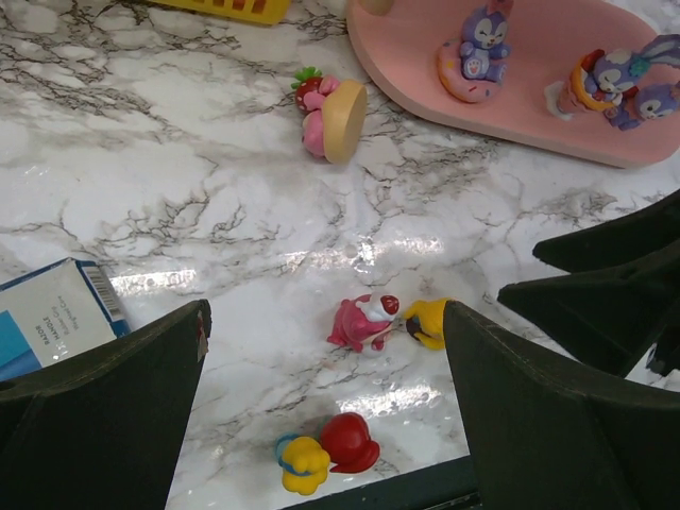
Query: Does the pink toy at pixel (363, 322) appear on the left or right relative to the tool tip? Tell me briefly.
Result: Hmm, right.
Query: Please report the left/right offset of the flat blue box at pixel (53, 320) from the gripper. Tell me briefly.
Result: My estimate is 16.0 cm left.
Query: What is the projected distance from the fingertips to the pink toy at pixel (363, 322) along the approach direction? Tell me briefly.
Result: About 6.1 cm, forward only.
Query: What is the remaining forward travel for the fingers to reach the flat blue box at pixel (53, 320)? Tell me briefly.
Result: Still 4.4 cm.
